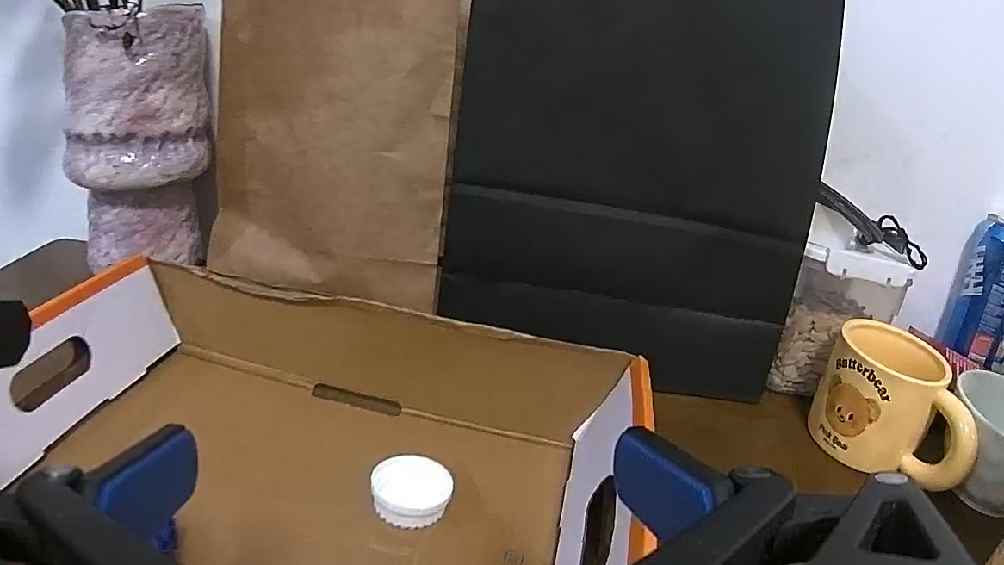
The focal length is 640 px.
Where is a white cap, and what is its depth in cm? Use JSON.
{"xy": [411, 489], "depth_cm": 30.5}
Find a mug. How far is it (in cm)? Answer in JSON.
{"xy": [879, 398], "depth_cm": 32.6}
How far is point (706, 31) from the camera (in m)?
0.352
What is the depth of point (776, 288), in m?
0.394
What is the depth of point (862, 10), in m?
0.403
